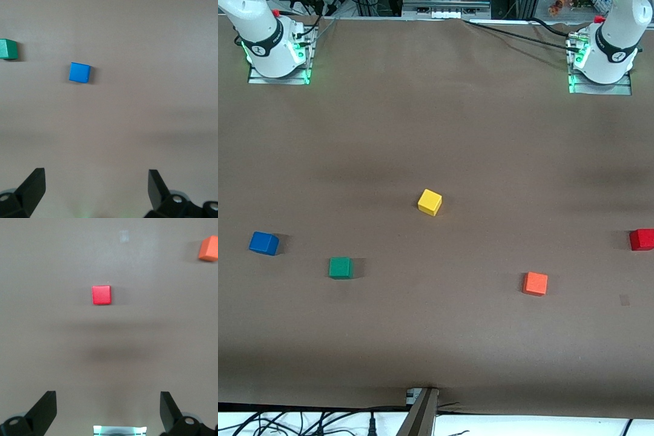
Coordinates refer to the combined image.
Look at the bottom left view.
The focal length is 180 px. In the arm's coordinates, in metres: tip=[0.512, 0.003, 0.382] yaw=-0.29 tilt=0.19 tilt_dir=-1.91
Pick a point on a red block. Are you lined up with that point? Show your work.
Red block: at (101, 294)
Where the gripper would land: (117, 314)
Error right in the image: about -0.042 m
Error up in the image: about 0.063 m
Image right, in the arm's axes = (cos(yaw), sin(yaw)) = (cos(-0.29), sin(-0.29)) = (0.958, -0.286)
Image up, in the arm's axes = (-sin(yaw), cos(yaw)) = (0.286, 0.958)
Move = error right * image right + error up * image up = -0.042 * (0.958, -0.286) + 0.063 * (0.286, 0.958) = (-0.022, 0.072) m
Target = tip + move = (0.512, 0.003) + (-0.022, 0.072) = (0.490, 0.075) m
Distance to move = sqrt((-0.022)^2 + 0.072^2) = 0.075 m
Lined up (within 0.02 m)? 0.075 >= 0.02, so no
